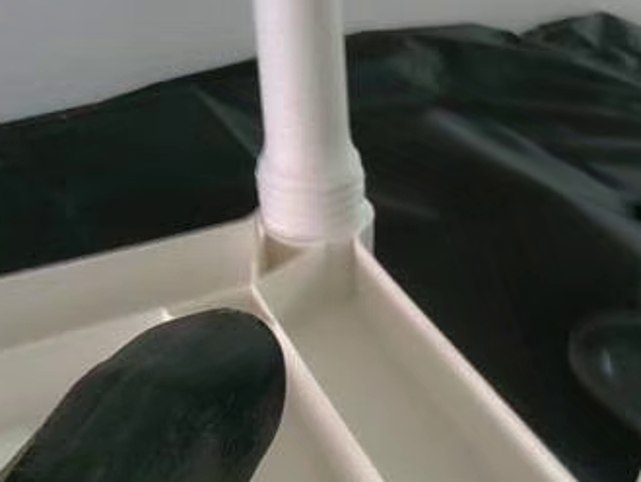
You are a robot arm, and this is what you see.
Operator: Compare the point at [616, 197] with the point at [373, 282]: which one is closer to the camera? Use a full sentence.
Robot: Between the point at [616, 197] and the point at [373, 282], the one that comes first in depth is the point at [373, 282].
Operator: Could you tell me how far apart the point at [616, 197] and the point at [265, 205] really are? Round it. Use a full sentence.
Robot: The distance of the point at [616, 197] from the point at [265, 205] is about 10 inches.
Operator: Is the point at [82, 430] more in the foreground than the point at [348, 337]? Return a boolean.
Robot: true
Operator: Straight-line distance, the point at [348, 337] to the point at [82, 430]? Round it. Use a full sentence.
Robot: The actual distance between the point at [348, 337] and the point at [82, 430] is close to 11 inches.
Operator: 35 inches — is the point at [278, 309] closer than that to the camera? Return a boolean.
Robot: true
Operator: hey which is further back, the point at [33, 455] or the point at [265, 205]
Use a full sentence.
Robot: When the point at [33, 455] and the point at [265, 205] are compared by camera distance, the farther is the point at [265, 205].
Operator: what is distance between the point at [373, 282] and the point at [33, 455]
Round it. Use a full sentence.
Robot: The segment joining the point at [373, 282] and the point at [33, 455] has a length of 11 inches.
